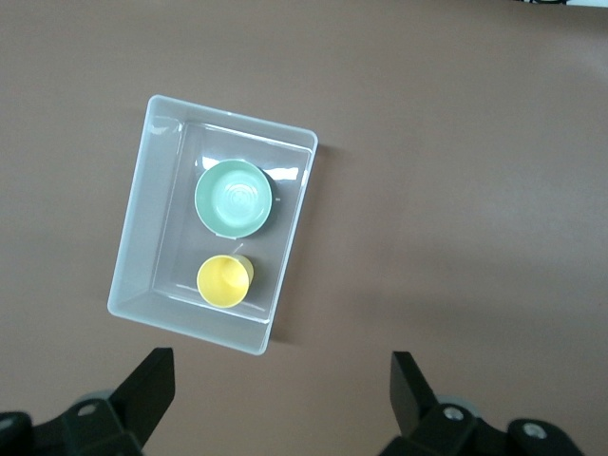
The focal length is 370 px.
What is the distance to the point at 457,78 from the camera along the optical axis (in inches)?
22.49

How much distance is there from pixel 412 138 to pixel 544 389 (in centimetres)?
45.8

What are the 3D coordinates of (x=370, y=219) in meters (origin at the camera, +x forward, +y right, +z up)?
(0.595, 0.103, 0.020)

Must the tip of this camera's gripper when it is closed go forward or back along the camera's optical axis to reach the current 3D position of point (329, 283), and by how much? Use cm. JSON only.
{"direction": "forward", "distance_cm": 44.2}

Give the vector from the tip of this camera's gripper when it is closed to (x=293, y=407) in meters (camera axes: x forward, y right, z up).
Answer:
(0.460, -0.013, -0.236)

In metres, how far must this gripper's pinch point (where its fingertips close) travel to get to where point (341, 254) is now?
0.443

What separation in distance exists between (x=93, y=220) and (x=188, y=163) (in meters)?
0.195

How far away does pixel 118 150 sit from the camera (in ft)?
2.027

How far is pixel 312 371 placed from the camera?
618 millimetres

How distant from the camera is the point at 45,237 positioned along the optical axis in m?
0.636

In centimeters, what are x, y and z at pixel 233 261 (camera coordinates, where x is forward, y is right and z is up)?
(56.3, -11.3, -4.5)

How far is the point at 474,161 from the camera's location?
57.7cm

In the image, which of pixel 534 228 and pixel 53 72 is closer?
pixel 534 228

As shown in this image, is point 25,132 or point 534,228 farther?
point 25,132

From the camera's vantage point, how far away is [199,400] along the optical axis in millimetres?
635

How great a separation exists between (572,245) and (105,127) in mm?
784

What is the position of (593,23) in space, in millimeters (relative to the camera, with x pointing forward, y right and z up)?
(552, 431, 314)

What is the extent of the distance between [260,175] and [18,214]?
1.450 feet

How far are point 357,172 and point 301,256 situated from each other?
16.4 cm

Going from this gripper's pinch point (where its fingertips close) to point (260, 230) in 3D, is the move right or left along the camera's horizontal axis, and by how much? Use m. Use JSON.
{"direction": "left", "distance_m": 0.066}

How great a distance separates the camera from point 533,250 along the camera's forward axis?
22.79 inches

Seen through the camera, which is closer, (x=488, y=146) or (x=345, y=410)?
(x=488, y=146)

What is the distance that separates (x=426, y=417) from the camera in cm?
10.5

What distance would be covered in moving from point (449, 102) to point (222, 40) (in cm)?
37.7

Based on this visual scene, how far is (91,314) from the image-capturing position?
64.0 cm
